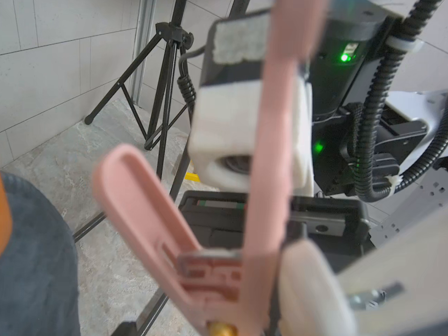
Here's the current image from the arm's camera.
Input: For the tool to point directly at the white clip located at (396, 40), does it move up or down in the camera picture?
Output: Camera frame says up.
Input: How far in the gripper's pointing direction does the white clip located at (396, 40) lie beyond the fingertips?
Output: Around 8.7 cm to go.
Input: gripper to the white clip located at (396, 40): go left or go right?
Output: Hmm, right.
